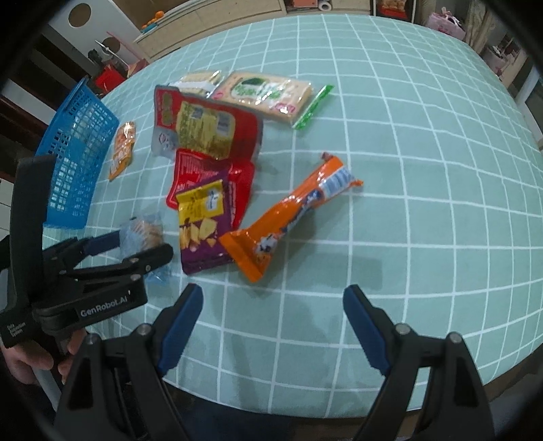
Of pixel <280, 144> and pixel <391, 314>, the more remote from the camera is pixel <280, 144>.
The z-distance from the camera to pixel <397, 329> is seven centimetres.
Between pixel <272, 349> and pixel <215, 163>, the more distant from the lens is pixel <215, 163>.
